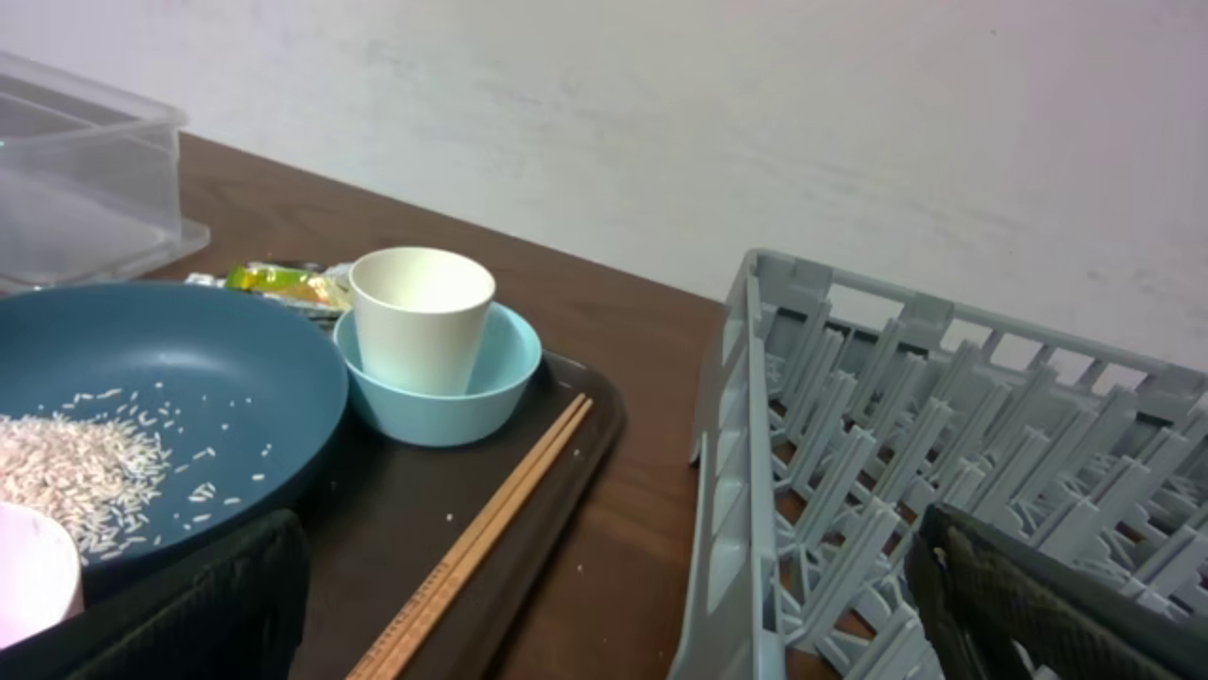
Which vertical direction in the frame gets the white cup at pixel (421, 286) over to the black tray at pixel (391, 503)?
down
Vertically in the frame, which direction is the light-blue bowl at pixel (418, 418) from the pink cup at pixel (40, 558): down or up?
up
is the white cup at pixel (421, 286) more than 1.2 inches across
yes
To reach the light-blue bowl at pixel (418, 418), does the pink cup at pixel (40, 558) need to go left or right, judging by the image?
right
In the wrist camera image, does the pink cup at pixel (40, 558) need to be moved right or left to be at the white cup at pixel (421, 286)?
right
